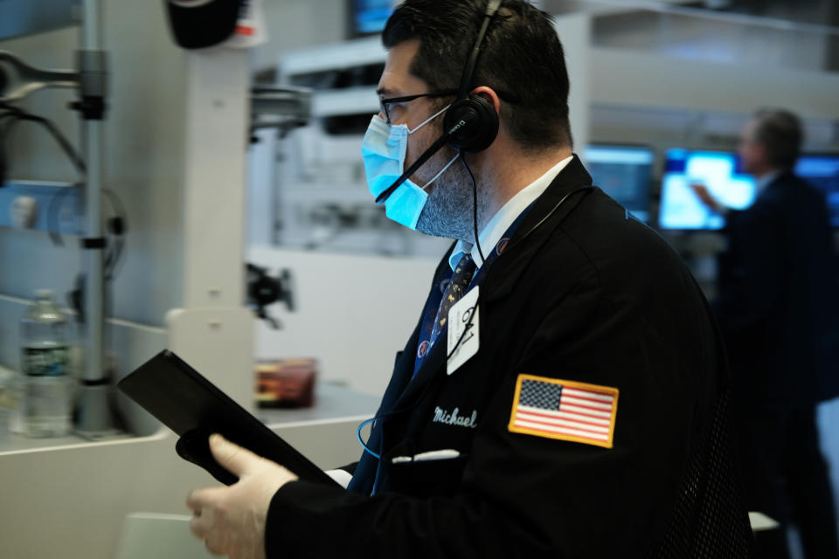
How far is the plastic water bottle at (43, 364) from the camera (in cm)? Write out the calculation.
Edges: (46, 290), (46, 437)
Physical span ≈ 29.5 cm
Span in the image = 437 - 290 = 147 px
Focal length ≈ 890 px
Depth = focal length * physical span / span in the image = 890 * 29.5 / 147 = 178.6 cm
